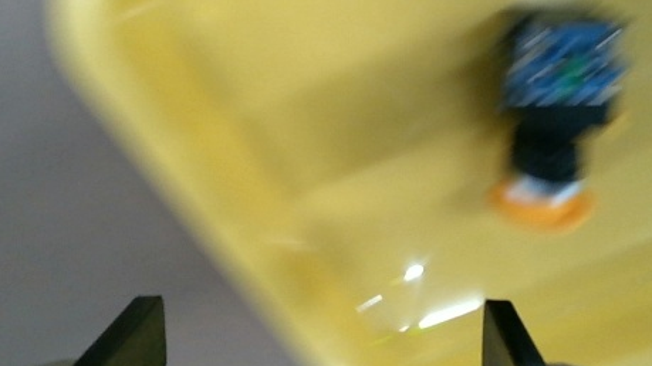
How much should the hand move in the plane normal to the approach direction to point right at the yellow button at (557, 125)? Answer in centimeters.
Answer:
The gripper should go 7.9 cm to the right and 5.2 cm up.
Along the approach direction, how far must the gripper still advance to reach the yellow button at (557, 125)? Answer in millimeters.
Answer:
Roughly 38 mm ahead of the tips.
